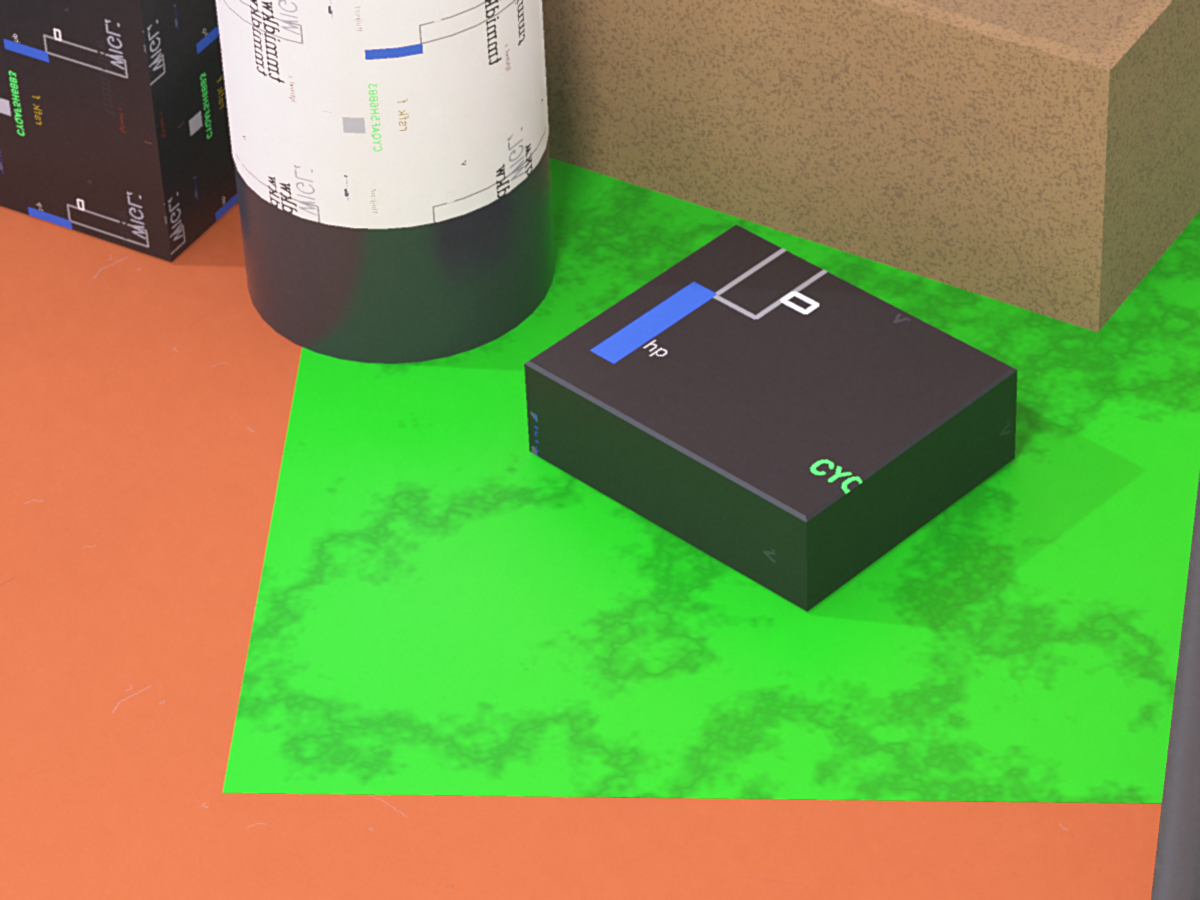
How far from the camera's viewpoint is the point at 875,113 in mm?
1040

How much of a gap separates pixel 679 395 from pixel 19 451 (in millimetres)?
159

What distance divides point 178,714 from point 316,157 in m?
0.14

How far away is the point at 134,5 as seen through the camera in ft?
3.38

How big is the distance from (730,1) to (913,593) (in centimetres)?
16.3

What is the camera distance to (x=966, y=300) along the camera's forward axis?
41.48 inches

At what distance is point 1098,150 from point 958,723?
0.15 m

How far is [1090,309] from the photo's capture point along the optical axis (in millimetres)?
1039

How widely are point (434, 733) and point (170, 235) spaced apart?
0.620 feet

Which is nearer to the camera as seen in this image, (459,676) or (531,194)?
(459,676)

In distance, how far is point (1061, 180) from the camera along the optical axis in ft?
3.35

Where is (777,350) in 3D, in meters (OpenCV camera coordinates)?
(0.041, -0.023, 0.996)

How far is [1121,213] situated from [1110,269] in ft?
0.05

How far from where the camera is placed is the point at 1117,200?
1026 millimetres

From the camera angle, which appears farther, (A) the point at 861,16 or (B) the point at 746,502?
(A) the point at 861,16

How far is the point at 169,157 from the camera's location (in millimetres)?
1061

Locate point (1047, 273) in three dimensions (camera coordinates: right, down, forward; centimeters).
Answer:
(10.7, -4.2, 104.0)

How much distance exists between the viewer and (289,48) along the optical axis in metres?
0.99

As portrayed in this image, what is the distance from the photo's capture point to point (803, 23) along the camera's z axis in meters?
1.04

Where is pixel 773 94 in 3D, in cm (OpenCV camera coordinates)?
(4.2, -8.6, 105.4)

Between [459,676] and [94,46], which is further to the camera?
[94,46]
